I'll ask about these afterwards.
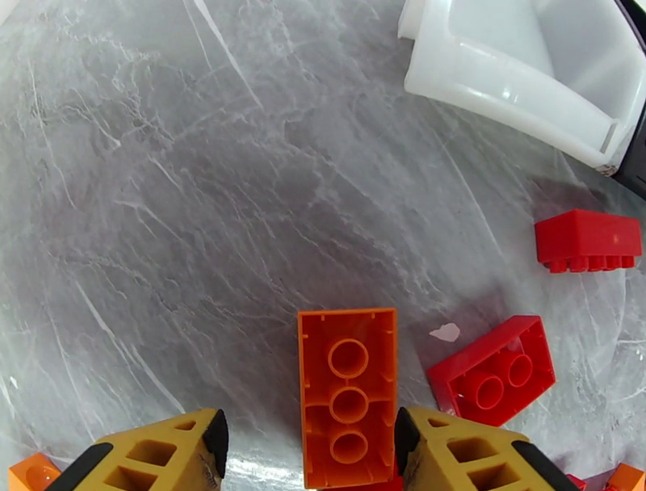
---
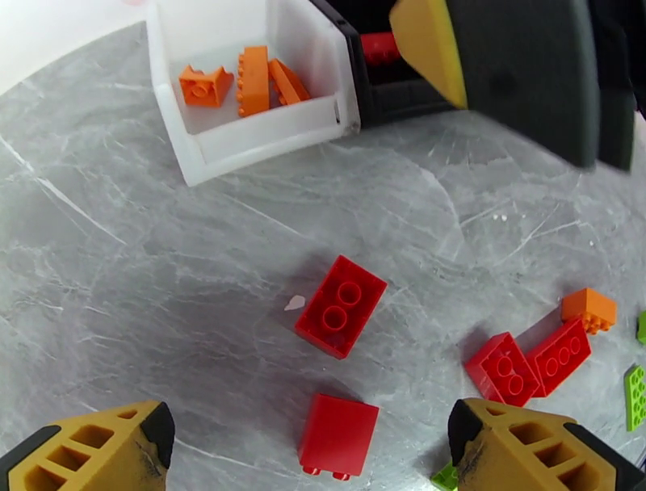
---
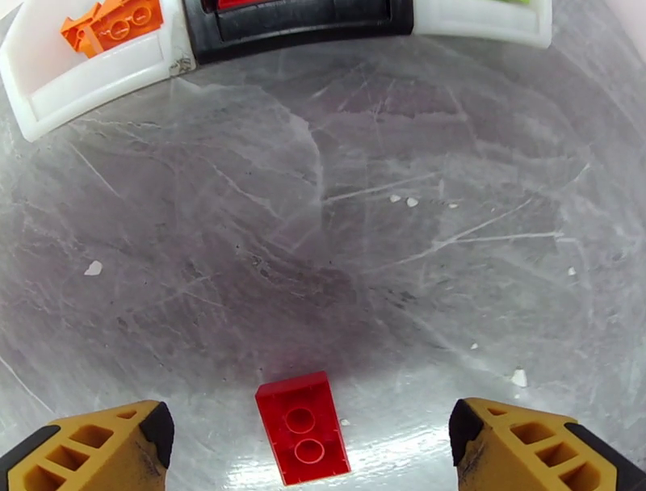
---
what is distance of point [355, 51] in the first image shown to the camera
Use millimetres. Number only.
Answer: 141
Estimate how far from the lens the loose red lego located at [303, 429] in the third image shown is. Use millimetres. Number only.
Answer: 133
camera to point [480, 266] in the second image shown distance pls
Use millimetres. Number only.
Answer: 220
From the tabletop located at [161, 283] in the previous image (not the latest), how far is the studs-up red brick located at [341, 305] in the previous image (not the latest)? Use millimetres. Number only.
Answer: 113
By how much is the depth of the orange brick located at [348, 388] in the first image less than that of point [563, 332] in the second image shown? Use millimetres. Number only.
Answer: 87
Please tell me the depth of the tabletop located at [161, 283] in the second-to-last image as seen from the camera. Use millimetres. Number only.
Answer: 199
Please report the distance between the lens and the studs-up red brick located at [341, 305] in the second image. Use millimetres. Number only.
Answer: 184
